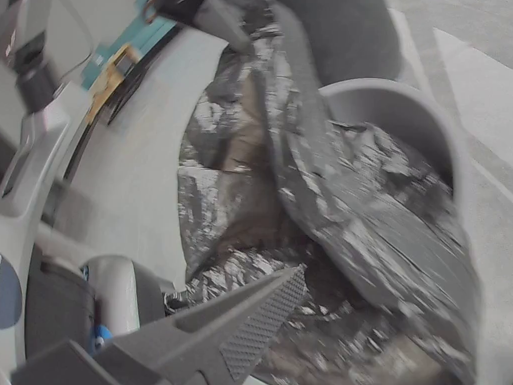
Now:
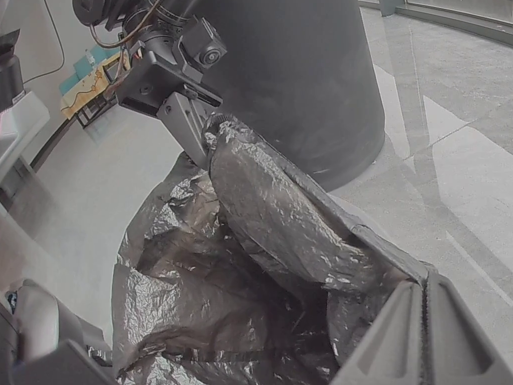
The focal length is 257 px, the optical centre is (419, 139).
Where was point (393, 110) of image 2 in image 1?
[406, 34]
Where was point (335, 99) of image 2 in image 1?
[354, 24]
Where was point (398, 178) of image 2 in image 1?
[420, 91]
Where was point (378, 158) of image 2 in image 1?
[398, 77]
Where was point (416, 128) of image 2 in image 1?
[431, 46]
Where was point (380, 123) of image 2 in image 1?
[396, 44]
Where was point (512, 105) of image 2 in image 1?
out of view
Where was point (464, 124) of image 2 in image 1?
[475, 37]
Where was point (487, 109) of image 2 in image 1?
[496, 22]
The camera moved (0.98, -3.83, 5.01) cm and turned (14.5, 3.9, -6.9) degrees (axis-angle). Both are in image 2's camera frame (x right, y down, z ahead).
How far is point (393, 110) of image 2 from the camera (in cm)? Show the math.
Match in image 1: (406, 34)
Lens distortion: small
Without the rotation = (406, 34) rotated by (-14.5, -3.9, 6.9) degrees = (398, 102)
Shift in y = 102 − 110 = -8 px, too small to triangulate
Depth by eye ≈ 65.9 cm
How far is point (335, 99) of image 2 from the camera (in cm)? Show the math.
Match in image 1: (354, 24)
Lens distortion: too large to triangulate
Depth by eye ≈ 39.7 cm
